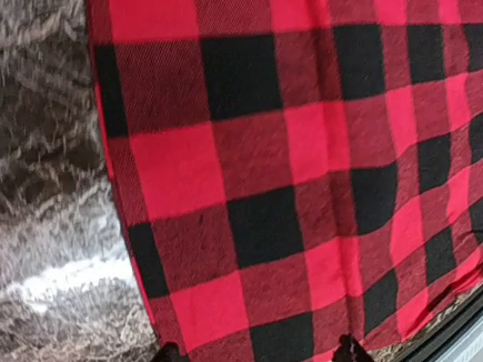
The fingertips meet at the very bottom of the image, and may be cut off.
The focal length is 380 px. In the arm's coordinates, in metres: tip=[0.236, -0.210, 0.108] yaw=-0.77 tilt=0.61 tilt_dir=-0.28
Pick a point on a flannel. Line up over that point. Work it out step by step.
Flannel: pixel (323, 73)
Spot straight below the gripper: (156, 251)
Gap right in the image ≈ 0.092 m
Gap up in the image ≈ 0.081 m
Image right, in the arm's axes = (cos(yaw), sin(yaw)) = (cos(-0.77), sin(-0.77)) = (0.718, -0.696)
Image up, in the arm's axes = (-sin(yaw), cos(yaw)) = (0.696, 0.718)
Move = gap right · image right + gap up · image up = 0.092 · (0.718, -0.696) + 0.081 · (0.696, 0.718) = (0.122, -0.006) m
Target = tip + move = (0.236, -0.210) + (0.122, -0.006) = (0.358, -0.216) m
Distance to move = √(0.122² + (-0.006)²) = 0.122 m
Lined up before moving (within 0.02 m)? 0.122 ≥ 0.02, so no
